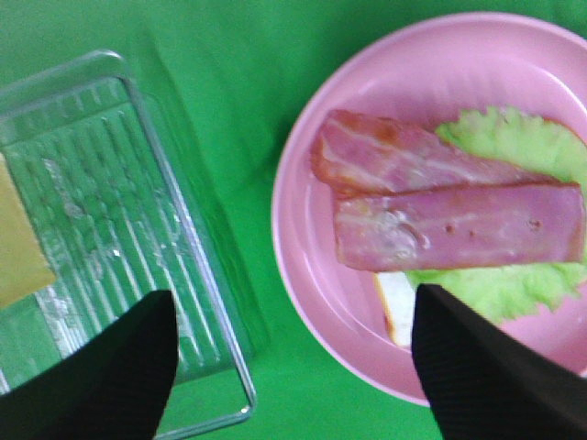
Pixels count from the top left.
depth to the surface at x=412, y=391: 259mm.
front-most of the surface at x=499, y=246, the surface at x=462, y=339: The surface at x=462, y=339.
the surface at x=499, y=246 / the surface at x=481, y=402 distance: 174mm.
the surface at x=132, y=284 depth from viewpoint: 284mm.
